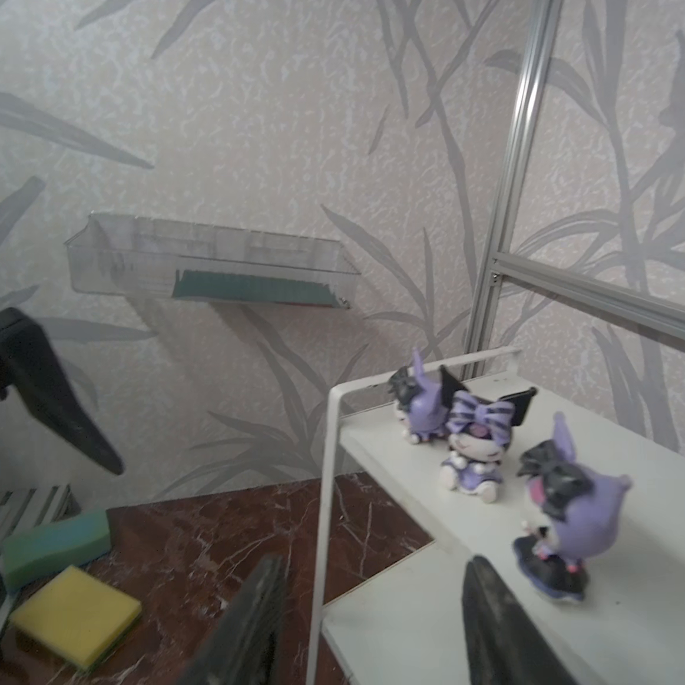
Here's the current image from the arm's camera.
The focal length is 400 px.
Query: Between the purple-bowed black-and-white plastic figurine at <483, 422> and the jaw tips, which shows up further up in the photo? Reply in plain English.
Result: The purple-bowed black-and-white plastic figurine at <483, 422> is further up in the photo.
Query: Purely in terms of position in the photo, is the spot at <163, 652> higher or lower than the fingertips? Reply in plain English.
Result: The spot at <163, 652> is lower in the photo.
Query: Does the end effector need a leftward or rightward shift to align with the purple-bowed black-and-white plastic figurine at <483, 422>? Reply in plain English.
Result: Compared with the jaws, the purple-bowed black-and-white plastic figurine at <483, 422> is off to the right.
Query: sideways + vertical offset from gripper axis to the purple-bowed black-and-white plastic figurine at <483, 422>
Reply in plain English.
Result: To center the purple-bowed black-and-white plastic figurine at <483, 422> on the tool axis, the gripper moves 60 mm right and 35 mm down.
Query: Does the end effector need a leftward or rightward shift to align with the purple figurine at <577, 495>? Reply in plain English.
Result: Compared with the jaws, the purple figurine at <577, 495> is off to the right.
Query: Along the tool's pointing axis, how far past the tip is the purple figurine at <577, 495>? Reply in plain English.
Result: Looking down the gripper's axis, the fingertips are behind the purple figurine at <577, 495> by 44 mm.
